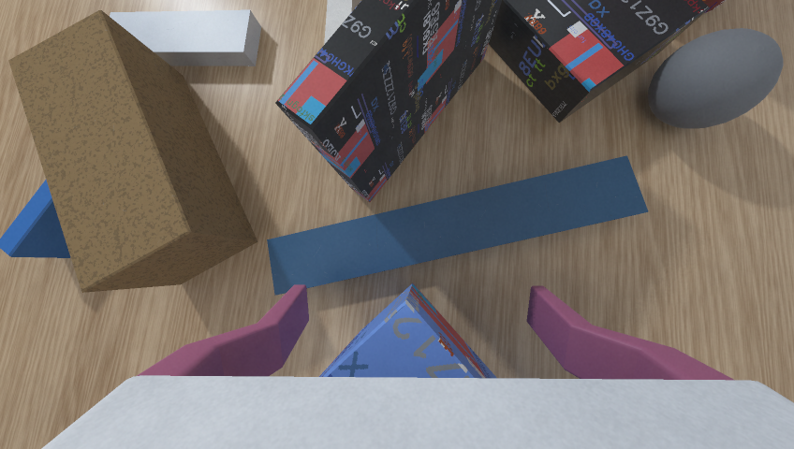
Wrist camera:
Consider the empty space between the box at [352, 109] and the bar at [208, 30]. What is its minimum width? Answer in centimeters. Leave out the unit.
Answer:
10
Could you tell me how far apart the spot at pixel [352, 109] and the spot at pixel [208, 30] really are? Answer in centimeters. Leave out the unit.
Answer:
16
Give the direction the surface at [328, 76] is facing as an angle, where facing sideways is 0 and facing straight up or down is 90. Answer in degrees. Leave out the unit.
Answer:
90
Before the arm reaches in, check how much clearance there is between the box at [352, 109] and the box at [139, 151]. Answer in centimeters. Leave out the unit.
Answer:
6
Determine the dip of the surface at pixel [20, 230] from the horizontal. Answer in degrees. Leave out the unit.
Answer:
1
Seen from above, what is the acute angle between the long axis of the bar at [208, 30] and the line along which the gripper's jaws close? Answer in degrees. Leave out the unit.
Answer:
4
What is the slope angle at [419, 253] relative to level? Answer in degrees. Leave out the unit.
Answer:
0
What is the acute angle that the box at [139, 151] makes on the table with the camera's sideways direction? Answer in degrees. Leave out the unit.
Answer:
61
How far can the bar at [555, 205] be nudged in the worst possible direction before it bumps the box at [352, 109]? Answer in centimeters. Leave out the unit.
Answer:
1
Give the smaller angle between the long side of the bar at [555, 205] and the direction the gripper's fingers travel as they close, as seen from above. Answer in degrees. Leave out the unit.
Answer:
13
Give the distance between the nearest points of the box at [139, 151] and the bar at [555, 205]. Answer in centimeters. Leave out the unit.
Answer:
1
